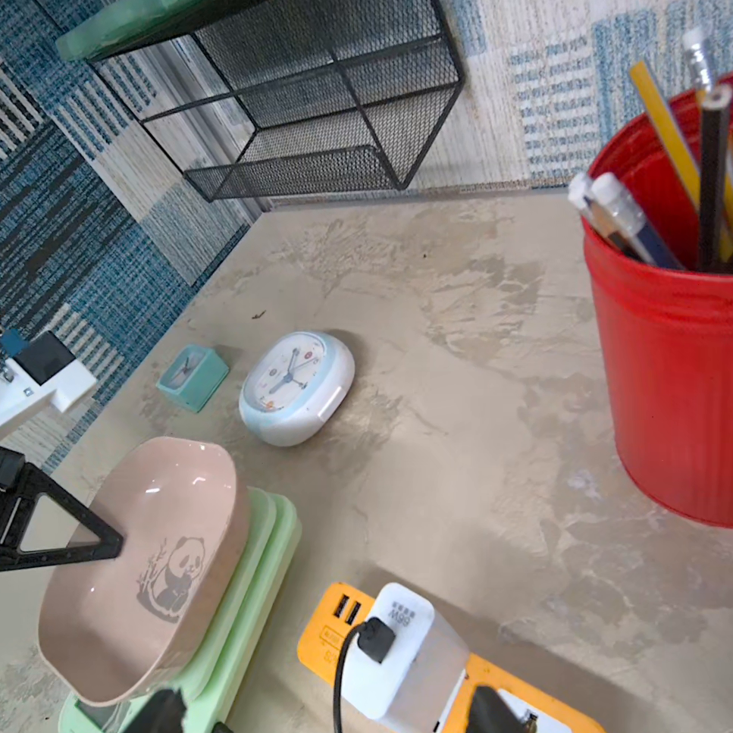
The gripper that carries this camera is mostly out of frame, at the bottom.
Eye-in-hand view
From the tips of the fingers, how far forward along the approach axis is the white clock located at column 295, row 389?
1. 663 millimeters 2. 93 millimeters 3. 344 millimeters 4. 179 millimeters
3
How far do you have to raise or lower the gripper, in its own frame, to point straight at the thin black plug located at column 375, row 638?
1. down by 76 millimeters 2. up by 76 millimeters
1
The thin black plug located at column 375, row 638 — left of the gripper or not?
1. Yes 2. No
2
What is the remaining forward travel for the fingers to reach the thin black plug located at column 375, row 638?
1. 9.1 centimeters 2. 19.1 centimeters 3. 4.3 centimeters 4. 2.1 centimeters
1
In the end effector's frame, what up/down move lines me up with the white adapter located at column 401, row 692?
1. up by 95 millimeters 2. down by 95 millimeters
2
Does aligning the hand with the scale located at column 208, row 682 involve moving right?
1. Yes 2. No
2
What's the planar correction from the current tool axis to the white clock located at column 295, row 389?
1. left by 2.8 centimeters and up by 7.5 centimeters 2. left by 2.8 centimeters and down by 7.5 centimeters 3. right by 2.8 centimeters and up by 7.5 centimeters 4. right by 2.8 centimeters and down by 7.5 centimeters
2
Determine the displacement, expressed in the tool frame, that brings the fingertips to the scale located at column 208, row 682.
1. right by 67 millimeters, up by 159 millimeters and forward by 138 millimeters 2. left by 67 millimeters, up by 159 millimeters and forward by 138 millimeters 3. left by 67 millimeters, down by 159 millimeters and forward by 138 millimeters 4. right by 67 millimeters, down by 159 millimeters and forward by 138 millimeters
3
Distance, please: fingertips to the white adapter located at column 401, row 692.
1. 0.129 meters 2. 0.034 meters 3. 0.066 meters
1
